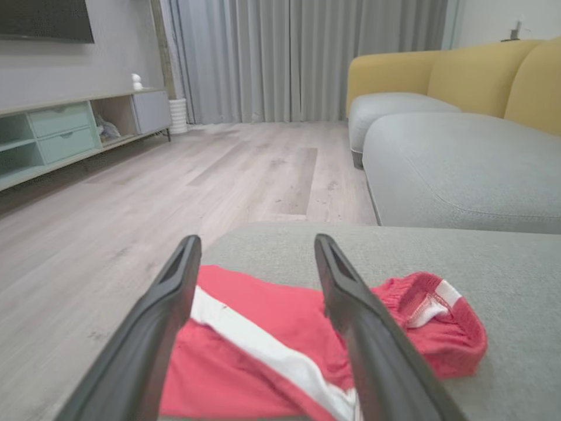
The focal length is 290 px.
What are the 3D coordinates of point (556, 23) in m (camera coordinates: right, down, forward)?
(1.399, -0.950, 1.494)

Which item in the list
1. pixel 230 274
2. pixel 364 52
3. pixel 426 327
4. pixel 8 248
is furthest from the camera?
pixel 364 52

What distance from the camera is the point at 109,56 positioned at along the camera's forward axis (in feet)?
7.71

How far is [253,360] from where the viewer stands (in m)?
0.19

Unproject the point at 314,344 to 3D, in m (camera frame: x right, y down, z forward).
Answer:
(0.023, 0.093, 0.195)

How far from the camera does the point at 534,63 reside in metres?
1.22

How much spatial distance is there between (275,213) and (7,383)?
3.293 feet

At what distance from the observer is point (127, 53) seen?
8.393ft

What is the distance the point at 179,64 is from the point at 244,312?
12.928 ft

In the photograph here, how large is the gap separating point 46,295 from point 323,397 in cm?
100.5

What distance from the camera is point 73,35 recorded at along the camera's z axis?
189.9 cm

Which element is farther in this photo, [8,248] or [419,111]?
[419,111]

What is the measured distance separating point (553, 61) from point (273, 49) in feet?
9.08

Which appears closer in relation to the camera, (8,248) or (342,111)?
(8,248)

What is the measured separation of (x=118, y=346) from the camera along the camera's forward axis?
0.06m

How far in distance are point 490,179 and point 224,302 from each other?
23.65 inches

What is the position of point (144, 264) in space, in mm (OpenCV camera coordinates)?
(-476, 186, 952)

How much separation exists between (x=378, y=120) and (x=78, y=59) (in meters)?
2.21

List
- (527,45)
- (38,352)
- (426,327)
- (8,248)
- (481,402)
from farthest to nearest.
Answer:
(527,45) > (8,248) > (38,352) > (426,327) > (481,402)

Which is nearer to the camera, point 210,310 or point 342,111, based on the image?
point 210,310

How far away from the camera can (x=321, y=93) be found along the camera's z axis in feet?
11.31

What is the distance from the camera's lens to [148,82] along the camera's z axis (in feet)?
9.39

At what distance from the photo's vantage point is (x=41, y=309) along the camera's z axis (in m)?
0.75
